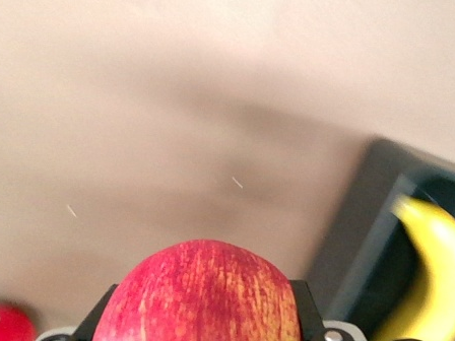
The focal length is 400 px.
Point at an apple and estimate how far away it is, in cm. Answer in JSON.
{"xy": [202, 316], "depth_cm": 10.2}
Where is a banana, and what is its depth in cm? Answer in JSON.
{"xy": [435, 311], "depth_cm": 31.2}
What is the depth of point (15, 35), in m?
0.295
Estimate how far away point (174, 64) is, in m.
0.297
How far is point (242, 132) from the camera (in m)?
0.312
